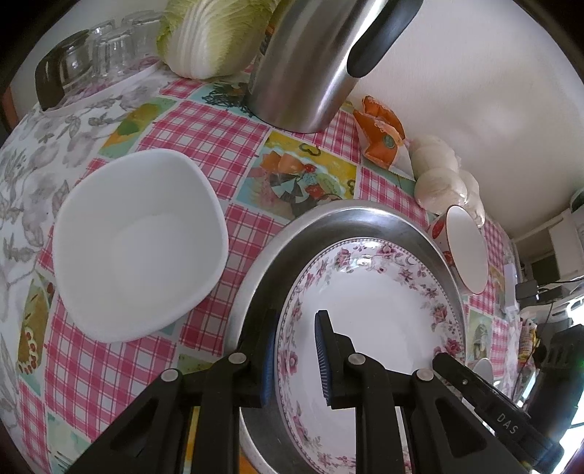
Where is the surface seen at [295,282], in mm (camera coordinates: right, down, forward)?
(0, 14, 118)

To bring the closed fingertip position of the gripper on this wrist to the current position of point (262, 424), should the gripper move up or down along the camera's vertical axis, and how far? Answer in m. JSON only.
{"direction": "down", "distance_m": 0.048}

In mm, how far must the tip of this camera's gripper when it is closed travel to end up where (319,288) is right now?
23

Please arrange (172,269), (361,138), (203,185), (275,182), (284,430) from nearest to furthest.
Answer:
(284,430), (203,185), (172,269), (275,182), (361,138)

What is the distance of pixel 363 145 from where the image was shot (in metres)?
0.264

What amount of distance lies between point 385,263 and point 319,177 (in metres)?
0.122

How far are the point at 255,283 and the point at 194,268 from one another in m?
0.073

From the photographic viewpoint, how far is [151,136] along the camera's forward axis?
0.573 ft

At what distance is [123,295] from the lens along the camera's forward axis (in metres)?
0.131

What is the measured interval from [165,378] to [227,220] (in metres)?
0.142

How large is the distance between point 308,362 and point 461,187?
0.962ft

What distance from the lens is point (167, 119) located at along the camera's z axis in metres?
0.187

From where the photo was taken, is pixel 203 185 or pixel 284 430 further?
pixel 203 185

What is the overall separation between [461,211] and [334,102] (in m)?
0.210

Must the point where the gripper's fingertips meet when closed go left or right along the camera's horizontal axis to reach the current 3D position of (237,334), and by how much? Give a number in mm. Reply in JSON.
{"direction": "left", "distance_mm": 27}

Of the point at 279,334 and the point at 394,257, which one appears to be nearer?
the point at 279,334

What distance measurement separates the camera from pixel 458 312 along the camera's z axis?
6.51 inches

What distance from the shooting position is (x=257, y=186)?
7.87 inches

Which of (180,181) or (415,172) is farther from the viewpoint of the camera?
(415,172)

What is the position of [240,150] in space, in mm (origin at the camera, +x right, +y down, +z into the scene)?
(-56, -109, 206)

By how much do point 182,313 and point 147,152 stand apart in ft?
0.341

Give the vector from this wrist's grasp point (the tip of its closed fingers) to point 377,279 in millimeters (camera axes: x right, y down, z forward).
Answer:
(63, -17, 33)

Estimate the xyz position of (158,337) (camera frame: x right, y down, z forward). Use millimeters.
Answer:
(-100, 60, 135)

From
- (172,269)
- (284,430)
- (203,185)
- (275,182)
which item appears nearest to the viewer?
(284,430)

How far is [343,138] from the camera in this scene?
10.92 inches

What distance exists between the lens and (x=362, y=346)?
0.144 metres

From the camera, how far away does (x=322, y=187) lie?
0.749ft
